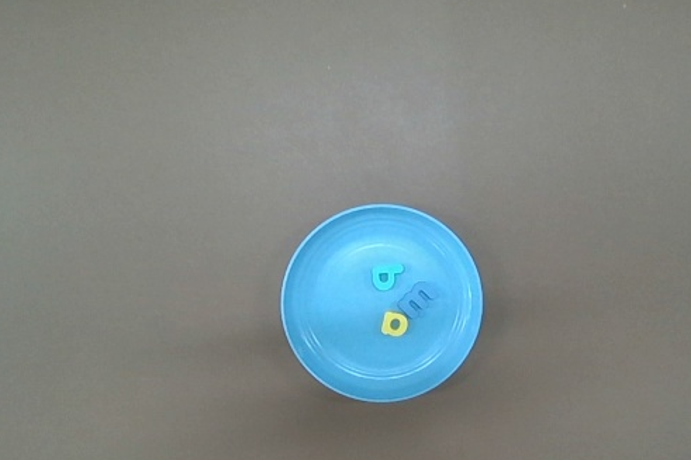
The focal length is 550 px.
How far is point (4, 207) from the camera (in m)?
0.540
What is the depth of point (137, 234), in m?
0.545
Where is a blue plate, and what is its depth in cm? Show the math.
Pixel: (382, 301)
Opposite edges: (282, 303), (482, 303)
Size in pixels = 482 - 282 = 200 px
True size ≈ 19.6 cm
Depth = focal length × true size / size in pixels = 550 × 19.6 / 200 = 53.9 cm
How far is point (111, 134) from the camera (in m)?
0.531
